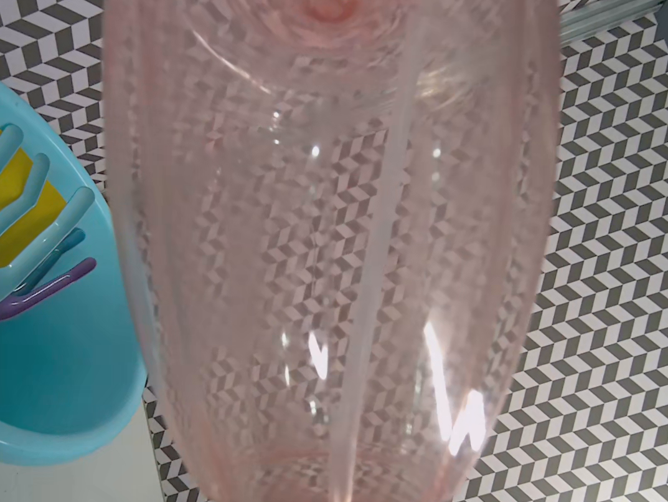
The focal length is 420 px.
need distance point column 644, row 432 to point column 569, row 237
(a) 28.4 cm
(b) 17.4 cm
(a) 28.4 cm
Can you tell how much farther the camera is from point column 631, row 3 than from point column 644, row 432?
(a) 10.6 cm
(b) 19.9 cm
(a) 10.6 cm
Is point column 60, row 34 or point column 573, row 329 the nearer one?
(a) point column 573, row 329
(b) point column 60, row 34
(b) point column 60, row 34
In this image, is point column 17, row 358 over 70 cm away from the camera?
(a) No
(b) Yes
(a) No
